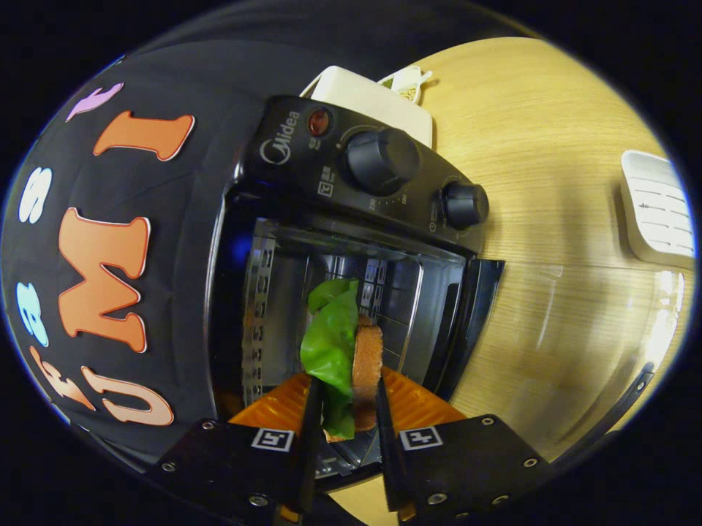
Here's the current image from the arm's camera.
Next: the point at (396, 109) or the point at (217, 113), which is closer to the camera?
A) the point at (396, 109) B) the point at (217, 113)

A)

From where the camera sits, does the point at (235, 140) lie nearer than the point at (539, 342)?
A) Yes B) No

B)

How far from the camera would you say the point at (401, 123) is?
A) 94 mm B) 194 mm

B)

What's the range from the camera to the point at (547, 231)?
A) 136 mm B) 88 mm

A)

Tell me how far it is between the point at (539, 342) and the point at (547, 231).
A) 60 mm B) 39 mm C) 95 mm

C)

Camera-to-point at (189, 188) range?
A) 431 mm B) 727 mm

A)

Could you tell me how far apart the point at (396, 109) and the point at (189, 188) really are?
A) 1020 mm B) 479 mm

B)

